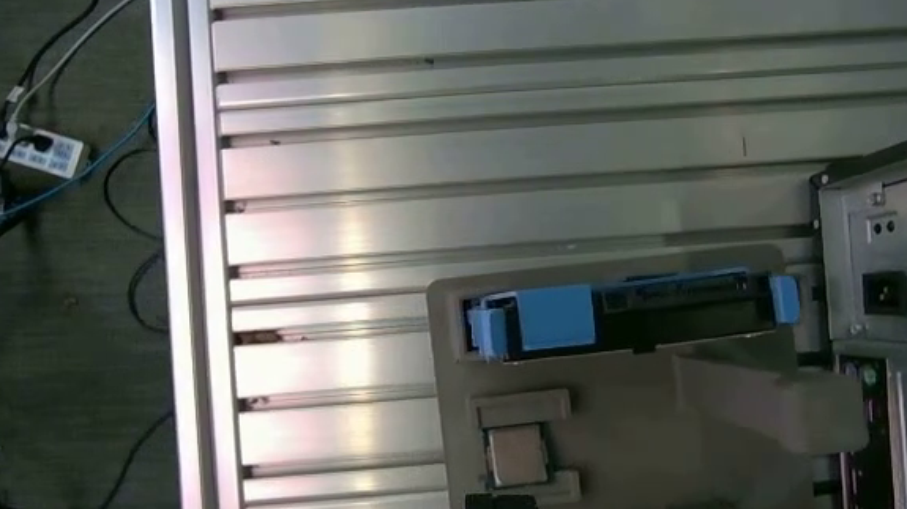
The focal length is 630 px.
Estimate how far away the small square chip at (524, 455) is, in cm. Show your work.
True span ≈ 3.3 cm
Endpoints: (488, 459), (546, 453)
Span in pixels = √((546 − 488)² + (459 − 453)²) = 58 px
Depth = focal length × true span / span in pixels = 630 × 3.3 / 58 = 35.8 cm
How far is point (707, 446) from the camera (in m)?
0.372
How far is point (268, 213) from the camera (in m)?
0.380
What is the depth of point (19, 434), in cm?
117.9
